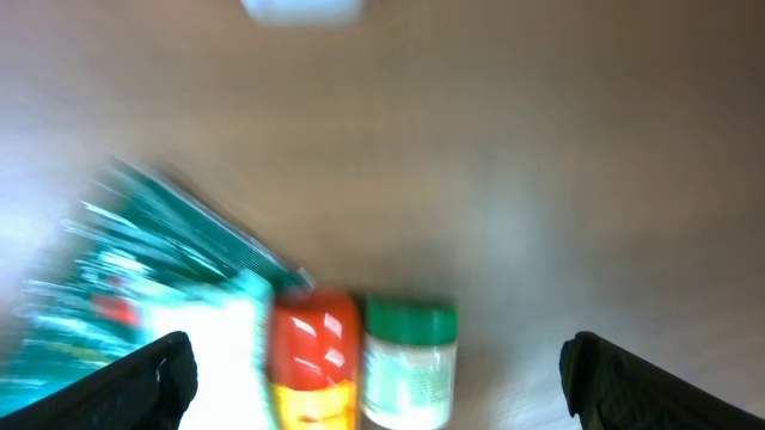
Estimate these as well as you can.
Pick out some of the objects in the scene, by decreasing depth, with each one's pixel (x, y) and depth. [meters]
- white object: [227, 335]; 0.275 m
- green plastic bag: [138, 246]; 0.254 m
- white object: [407, 387]; 0.253 m
- white bottle with green cap: [410, 360]; 0.251 m
- red and yellow bottle: [314, 356]; 0.238 m

